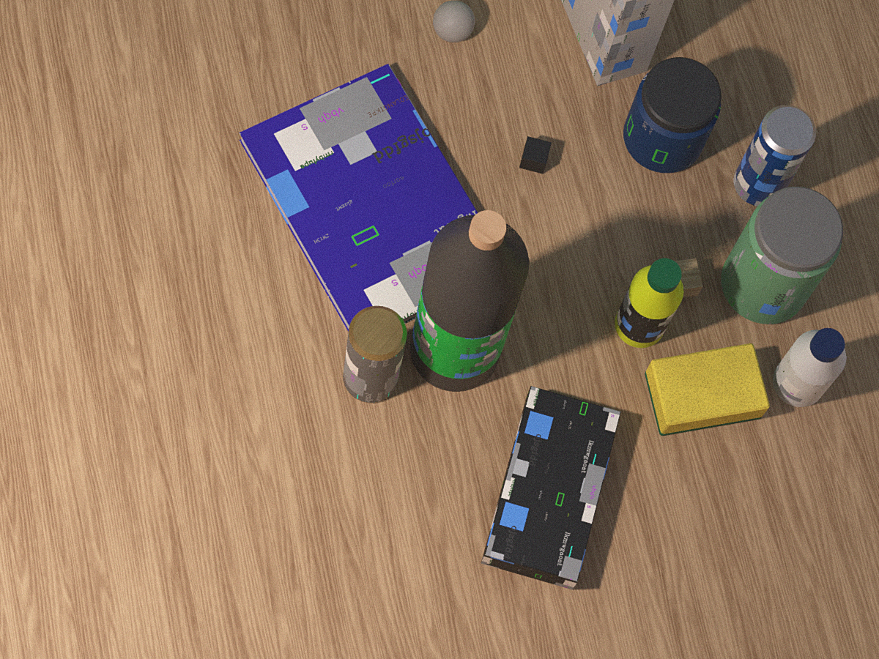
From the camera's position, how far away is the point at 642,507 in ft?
6.60

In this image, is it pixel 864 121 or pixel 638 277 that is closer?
pixel 638 277

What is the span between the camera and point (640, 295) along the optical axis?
1.97 meters

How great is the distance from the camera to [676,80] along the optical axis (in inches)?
80.65

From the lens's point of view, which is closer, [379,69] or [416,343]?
[416,343]

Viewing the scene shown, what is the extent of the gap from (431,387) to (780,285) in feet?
1.14

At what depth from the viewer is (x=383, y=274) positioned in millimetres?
2050

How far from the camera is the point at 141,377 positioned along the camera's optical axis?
201.4 cm

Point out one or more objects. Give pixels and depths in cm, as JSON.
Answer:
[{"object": "can", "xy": [374, 354], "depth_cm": 190.0}, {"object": "bottle", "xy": [810, 367], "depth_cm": 197.6}]

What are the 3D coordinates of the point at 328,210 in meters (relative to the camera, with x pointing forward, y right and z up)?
(2.068, -0.109, 0.117)

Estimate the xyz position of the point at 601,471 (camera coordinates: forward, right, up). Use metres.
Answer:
(1.983, 0.153, -0.134)

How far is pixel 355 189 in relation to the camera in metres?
2.08

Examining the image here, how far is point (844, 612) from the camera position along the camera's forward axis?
199.4 centimetres

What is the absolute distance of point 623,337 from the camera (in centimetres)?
206.0

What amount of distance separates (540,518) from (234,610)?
29.6cm

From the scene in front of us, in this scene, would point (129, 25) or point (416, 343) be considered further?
point (129, 25)

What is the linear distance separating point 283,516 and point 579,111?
1.705ft

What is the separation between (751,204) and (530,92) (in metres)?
0.25
